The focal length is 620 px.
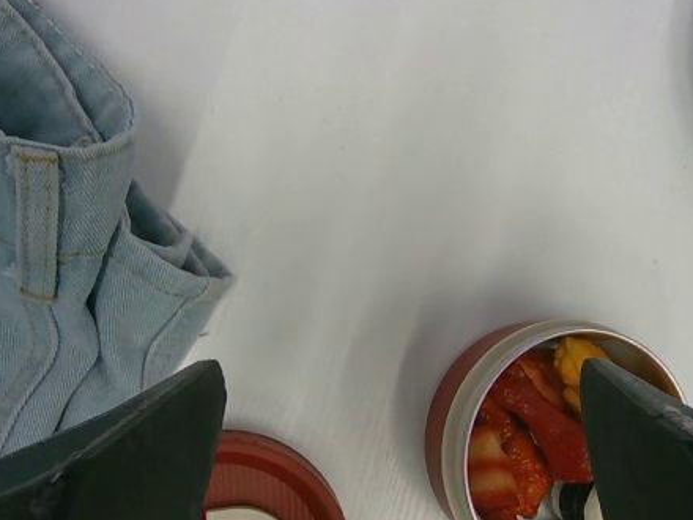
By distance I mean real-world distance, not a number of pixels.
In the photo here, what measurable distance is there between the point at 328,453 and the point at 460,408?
0.070 m

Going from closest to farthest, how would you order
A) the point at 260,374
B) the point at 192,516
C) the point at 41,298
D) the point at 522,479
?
the point at 192,516, the point at 41,298, the point at 522,479, the point at 260,374

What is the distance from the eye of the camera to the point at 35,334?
0.238m

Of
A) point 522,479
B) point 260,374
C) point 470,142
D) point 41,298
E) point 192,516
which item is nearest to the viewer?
point 192,516

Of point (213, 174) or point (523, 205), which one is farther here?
point (523, 205)

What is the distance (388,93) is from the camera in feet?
0.994

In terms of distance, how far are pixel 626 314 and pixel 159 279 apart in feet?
0.759

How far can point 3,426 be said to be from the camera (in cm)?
23.6

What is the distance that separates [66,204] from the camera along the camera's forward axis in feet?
0.665

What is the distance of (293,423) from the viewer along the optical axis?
0.280 m

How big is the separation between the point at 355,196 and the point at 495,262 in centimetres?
7.7

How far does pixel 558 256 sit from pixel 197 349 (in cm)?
18.2

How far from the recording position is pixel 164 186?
282 mm

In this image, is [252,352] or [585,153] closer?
[252,352]

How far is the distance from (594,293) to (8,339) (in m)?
0.266

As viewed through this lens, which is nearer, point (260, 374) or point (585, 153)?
point (260, 374)

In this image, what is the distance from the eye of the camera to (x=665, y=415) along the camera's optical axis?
0.098 meters

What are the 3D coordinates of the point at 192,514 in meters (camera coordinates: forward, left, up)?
(0.127, 0.032, -0.053)

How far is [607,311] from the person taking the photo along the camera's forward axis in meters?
0.311

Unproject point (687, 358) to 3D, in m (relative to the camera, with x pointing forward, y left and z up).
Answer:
(0.316, -0.186, -0.053)

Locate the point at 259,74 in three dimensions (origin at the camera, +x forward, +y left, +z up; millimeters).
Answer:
(294, 40, 85)

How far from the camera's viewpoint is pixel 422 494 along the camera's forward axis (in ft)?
0.939

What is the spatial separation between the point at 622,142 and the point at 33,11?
0.280 meters
